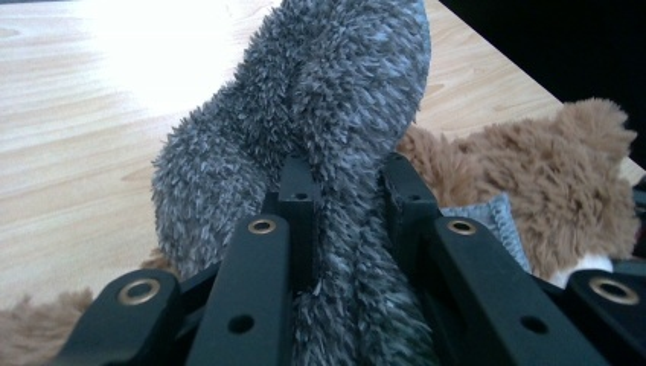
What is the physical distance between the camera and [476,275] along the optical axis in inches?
2.39

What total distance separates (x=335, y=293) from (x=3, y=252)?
20.1 centimetres

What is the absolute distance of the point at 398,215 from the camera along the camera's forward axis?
8.2cm

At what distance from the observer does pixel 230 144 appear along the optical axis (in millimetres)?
124

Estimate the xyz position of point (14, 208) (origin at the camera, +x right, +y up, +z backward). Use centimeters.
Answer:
(-18.1, -1.5, -19.2)

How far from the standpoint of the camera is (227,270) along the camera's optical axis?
0.062m

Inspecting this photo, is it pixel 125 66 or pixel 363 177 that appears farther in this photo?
pixel 125 66

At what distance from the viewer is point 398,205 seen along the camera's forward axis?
83 millimetres

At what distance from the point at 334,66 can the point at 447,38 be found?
1.338ft

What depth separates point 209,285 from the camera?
0.239 ft

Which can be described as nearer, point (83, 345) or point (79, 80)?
point (83, 345)

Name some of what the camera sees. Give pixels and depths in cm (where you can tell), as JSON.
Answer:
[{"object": "table", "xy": [92, 115], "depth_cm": 24.1}, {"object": "bear", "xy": [549, 183]}, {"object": "fuzzy grey garment", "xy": [335, 138], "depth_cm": 9.4}]

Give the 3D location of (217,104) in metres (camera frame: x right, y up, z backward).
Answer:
(-0.044, 0.033, -0.137)

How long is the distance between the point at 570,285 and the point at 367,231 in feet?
0.149

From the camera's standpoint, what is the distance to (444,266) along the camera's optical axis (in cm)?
6.9

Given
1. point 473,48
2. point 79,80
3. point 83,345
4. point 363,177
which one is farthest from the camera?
point 473,48

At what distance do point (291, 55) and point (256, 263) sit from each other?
0.269 ft

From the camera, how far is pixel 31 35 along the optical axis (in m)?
0.269
